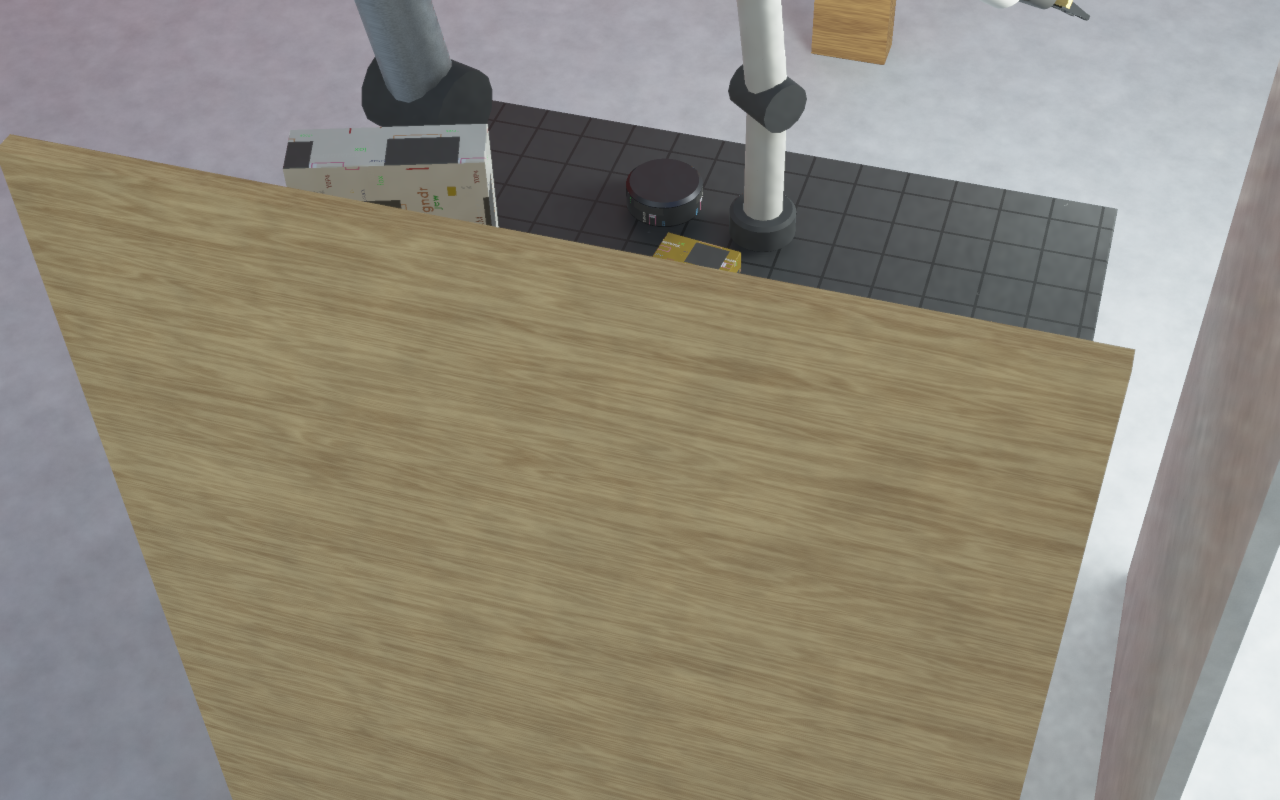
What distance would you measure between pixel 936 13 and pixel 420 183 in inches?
78.14

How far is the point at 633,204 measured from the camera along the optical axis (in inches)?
73.94

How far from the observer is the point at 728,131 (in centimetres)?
301.5

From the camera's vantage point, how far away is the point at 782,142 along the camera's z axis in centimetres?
176.9

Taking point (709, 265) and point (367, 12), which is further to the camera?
point (709, 265)

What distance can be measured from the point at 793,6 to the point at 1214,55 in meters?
0.783

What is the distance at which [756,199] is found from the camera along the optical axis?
5.958 ft

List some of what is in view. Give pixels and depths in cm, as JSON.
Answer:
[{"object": "can", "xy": [664, 192], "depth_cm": 187.1}]

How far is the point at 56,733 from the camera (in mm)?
2175

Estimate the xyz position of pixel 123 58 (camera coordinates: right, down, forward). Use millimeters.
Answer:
(-970, -641, 3210)

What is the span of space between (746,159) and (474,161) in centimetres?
39.9

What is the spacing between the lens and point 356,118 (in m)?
3.064

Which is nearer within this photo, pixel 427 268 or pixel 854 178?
pixel 427 268

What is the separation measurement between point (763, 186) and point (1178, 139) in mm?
1439

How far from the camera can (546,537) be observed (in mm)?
1346

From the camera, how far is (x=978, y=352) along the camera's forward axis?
107.1 centimetres

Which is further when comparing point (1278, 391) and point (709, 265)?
point (709, 265)

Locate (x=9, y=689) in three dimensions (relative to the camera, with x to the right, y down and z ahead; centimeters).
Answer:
(-82.0, 37.6, 222.3)
